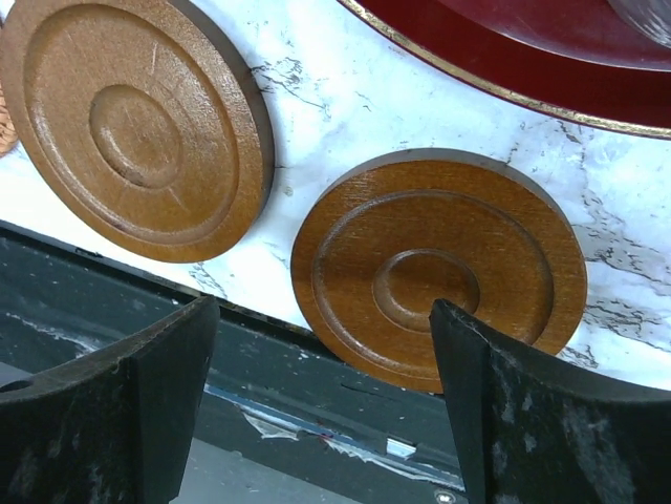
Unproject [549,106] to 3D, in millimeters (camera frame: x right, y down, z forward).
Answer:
(50, -35, 97)

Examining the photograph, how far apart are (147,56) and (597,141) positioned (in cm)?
14.7

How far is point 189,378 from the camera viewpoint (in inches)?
4.80

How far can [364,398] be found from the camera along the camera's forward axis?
0.220 meters

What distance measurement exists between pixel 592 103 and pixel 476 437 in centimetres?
8.6

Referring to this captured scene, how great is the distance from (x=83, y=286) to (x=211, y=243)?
113mm

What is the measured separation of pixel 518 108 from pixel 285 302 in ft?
0.414

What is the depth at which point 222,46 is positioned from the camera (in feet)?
0.431

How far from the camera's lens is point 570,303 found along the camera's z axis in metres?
0.142

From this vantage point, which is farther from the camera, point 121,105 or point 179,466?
point 121,105

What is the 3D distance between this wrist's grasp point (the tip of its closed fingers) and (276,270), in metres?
0.044

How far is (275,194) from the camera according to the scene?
0.537ft

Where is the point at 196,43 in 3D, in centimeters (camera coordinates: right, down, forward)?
(-4.5, -6.7, 12.8)

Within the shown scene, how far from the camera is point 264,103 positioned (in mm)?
144

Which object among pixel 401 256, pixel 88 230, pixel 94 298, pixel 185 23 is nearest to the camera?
pixel 185 23

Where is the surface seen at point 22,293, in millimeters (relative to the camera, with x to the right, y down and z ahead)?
(-194, 24, 249)

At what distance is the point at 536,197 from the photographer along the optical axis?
4.98 inches

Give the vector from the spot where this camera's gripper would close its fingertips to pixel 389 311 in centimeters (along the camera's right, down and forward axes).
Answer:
(2.7, 0.4, 2.1)

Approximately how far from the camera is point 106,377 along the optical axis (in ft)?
0.265

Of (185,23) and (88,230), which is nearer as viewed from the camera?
(185,23)

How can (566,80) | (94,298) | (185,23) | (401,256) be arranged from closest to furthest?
1. (566,80)
2. (185,23)
3. (401,256)
4. (94,298)

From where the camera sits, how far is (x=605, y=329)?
0.158m

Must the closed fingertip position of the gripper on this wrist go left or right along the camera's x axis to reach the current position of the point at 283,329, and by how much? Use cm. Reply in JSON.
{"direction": "left", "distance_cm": 2.2}

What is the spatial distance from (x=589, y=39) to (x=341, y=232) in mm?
94

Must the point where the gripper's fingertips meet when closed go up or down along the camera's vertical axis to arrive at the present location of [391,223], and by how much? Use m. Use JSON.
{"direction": "up", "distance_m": 0.031}

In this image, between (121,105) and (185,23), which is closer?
(185,23)

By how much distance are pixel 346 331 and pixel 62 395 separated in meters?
0.124
